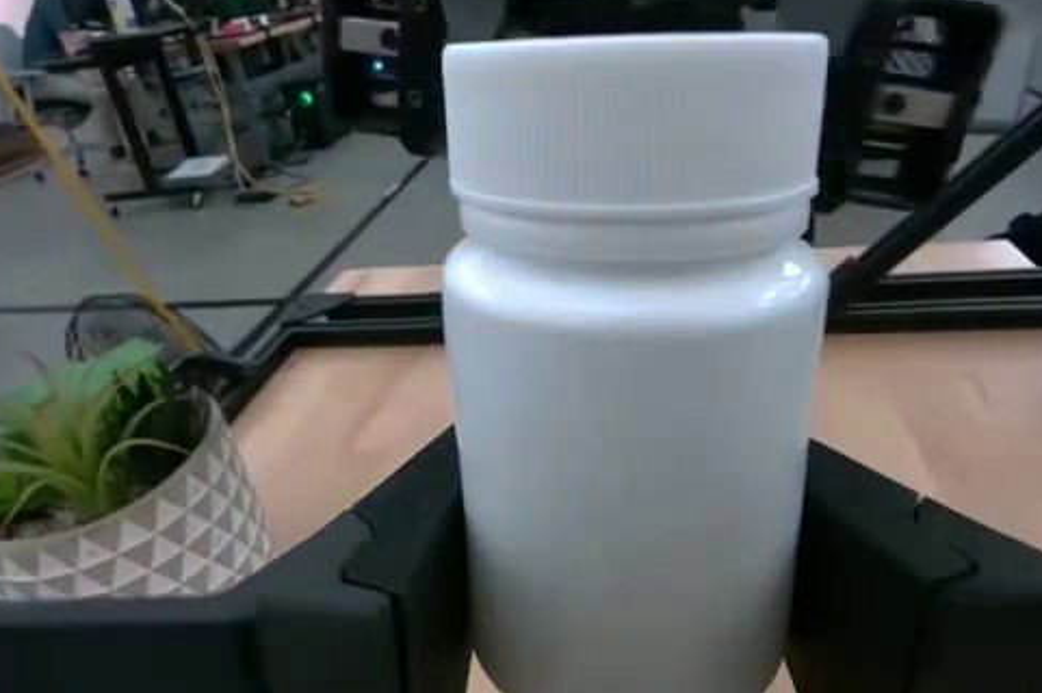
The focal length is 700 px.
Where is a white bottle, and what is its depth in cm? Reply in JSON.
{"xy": [635, 276], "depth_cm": 6.0}
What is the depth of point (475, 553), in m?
0.080
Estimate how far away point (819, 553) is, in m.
0.077
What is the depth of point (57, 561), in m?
0.316
